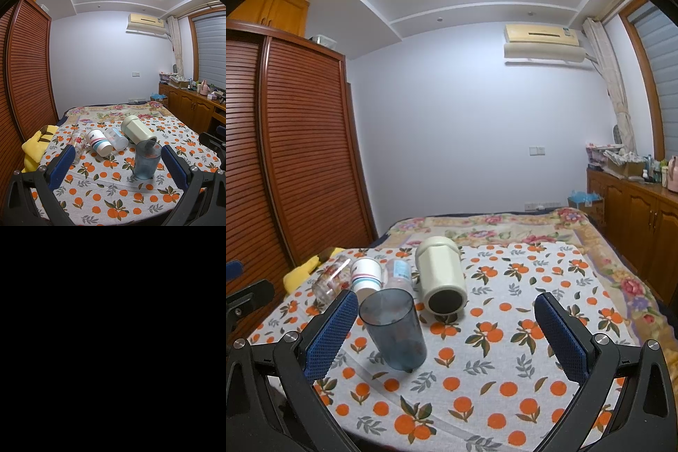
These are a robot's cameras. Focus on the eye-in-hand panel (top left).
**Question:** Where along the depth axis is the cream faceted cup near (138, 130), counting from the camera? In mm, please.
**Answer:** Approximately 357 mm.

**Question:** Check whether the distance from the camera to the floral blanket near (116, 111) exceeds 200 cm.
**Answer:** No.

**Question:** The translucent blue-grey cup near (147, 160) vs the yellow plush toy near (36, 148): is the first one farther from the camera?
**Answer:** No.

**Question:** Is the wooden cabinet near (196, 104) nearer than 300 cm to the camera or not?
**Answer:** Yes.

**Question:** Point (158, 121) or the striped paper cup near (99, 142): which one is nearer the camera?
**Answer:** The striped paper cup near (99, 142).

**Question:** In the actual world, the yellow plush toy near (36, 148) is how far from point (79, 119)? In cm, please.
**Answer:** Approximately 72.3 cm.

